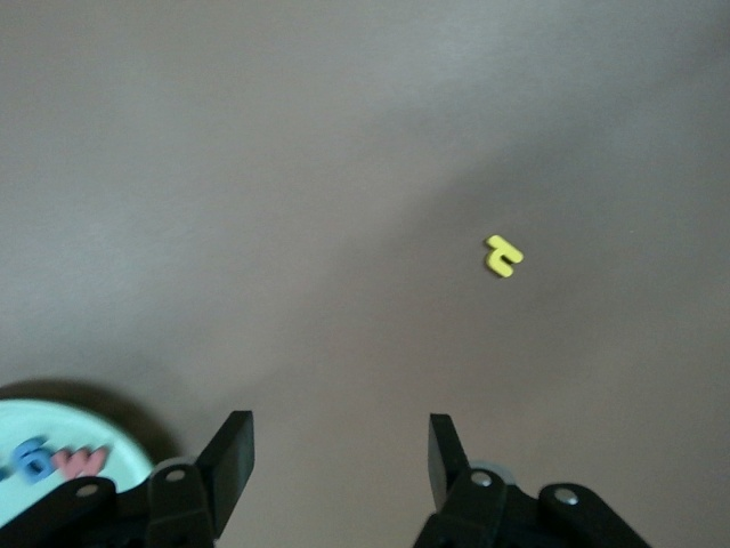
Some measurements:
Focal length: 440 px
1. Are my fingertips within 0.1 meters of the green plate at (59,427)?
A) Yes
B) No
B
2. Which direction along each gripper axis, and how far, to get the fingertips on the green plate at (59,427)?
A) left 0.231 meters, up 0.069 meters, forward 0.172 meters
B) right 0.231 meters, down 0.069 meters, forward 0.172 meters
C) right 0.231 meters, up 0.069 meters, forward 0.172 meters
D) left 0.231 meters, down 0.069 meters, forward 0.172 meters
D
